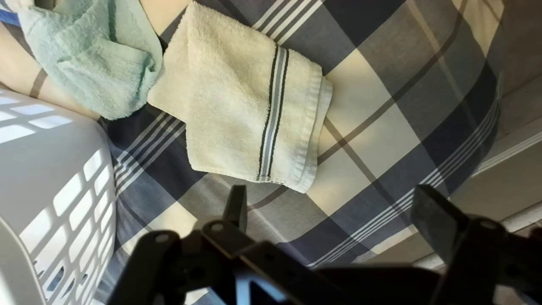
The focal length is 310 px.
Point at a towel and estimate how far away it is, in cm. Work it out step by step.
Position in the image: (245, 90)
Opposite edges: (164, 70), (317, 143)
Size in pixels = sqrt((317 - 164)^2 + (143 - 70)^2) = 170 px
Actual size ≈ 20.3 cm
Distance = focal length * actual size / size in pixels = 310 * 20.3 / 170 = 37.0 cm
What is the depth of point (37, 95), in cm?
41.5
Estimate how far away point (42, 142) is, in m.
0.33
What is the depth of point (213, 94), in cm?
36.5
